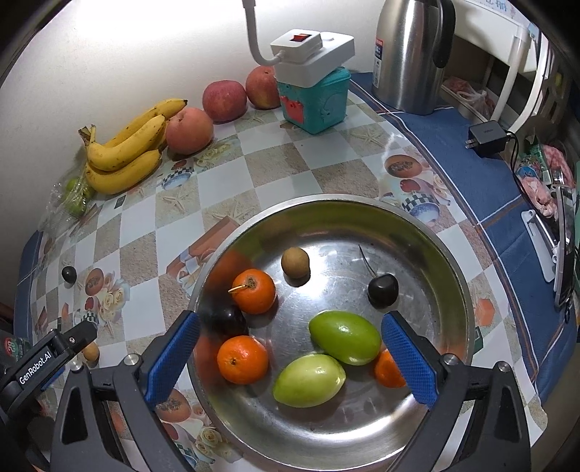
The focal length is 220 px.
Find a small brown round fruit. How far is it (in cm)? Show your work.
Pixel: (294, 257)
Edges: (294, 246), (296, 278)
Apparent size = √((296 − 294)² + (278 − 246)²) = 32 px
True size ≈ 2.7 cm
Distance = focal length × true size ÷ apparent size = 220 × 2.7 ÷ 32 = 18.6 cm
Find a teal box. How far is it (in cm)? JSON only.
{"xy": [319, 107], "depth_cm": 23.0}
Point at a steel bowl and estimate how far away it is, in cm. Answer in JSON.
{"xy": [361, 428], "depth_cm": 13.4}
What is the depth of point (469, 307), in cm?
13.4
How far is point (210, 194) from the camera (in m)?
0.25
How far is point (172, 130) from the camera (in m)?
0.25
